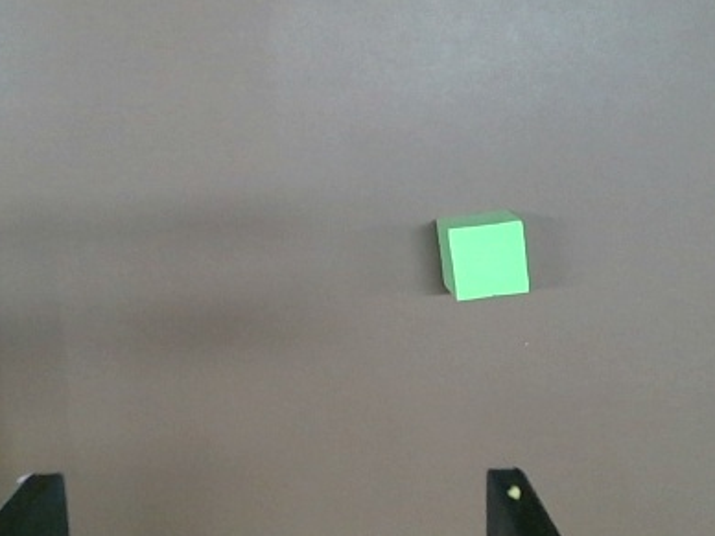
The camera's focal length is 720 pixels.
Q1. If I'm looking through this camera, how far away is pixel 673,347, in cm? Just the number.
A1. 65.0

Q2. I'd like to know the distance between pixel 327,514 and pixel 413,463. I need it in cm. Just the number.
A2. 9.7

Q3. In this picture, how far from the camera is pixel 188,118, in cm? Just the number.
A3. 60.0

